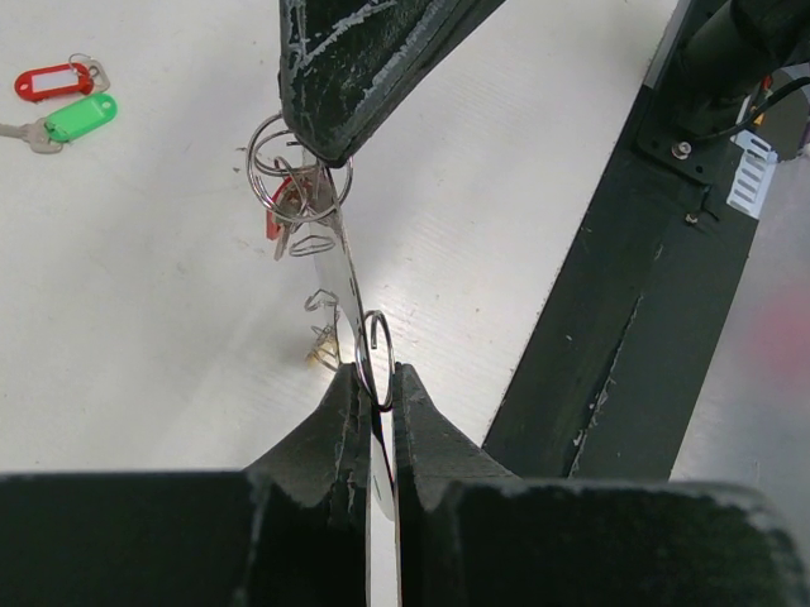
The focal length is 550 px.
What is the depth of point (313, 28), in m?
0.10
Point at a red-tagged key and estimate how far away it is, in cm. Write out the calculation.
Position in the image: (53, 81)
Opposite edges: (15, 88), (90, 76)
Apparent size = sqrt((90 - 15)^2 + (88 - 76)^2) = 76 px
Actual size: about 4.9 cm
Depth = focal length * actual size / apparent size = 550 * 4.9 / 76 = 35.5 cm
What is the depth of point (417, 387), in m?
0.12
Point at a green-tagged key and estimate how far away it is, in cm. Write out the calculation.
Position in the image: (90, 113)
Opposite edges: (49, 132), (114, 101)
Apparent size = sqrt((114 - 49)^2 + (132 - 101)^2) = 72 px
Actual size: about 4.6 cm
Depth = focal length * actual size / apparent size = 550 * 4.6 / 72 = 35.1 cm
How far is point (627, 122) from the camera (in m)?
0.43
